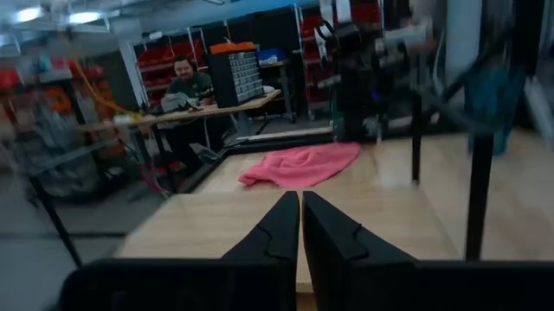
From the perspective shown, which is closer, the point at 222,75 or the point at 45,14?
the point at 222,75

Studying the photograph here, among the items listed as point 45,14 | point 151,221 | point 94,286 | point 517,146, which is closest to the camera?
point 94,286

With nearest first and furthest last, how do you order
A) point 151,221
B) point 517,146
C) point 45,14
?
point 151,221 → point 517,146 → point 45,14

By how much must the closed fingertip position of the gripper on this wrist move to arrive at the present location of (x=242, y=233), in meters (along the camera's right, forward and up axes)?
(-0.057, 0.256, -0.079)

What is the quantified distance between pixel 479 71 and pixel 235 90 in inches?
70.69

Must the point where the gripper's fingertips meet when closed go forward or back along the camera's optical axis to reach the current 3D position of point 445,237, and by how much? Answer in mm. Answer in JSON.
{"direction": "forward", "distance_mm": 199}

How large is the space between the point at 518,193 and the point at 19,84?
3681 mm

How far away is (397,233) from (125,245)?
0.352 metres

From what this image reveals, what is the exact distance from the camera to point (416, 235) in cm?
30.6

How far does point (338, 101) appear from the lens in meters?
0.717

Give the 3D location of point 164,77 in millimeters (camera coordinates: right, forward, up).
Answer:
(-2077, 5047, 1464)

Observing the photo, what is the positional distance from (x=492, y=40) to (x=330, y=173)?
0.482 m

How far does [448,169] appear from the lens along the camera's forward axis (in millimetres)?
528

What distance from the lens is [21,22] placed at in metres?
3.954

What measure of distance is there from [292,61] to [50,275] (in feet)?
13.655

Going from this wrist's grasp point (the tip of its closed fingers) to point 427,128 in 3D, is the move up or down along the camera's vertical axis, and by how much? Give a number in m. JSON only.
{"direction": "up", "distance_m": 0.096}

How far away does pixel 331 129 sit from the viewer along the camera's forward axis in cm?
84.8

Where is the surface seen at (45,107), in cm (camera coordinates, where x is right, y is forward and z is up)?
(-227.9, 270.7, 49.5)

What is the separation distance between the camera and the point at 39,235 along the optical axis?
2.563 metres

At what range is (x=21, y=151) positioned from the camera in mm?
2933

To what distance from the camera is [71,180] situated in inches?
115.91

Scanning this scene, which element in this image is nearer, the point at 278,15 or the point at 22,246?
the point at 22,246

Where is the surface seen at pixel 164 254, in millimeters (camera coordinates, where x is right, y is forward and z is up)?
(-143, 350, -121)

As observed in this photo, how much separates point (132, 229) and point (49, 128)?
4.570 feet

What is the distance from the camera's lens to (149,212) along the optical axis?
8.737 ft

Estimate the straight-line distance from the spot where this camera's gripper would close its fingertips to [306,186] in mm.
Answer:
442

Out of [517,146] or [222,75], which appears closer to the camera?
[517,146]
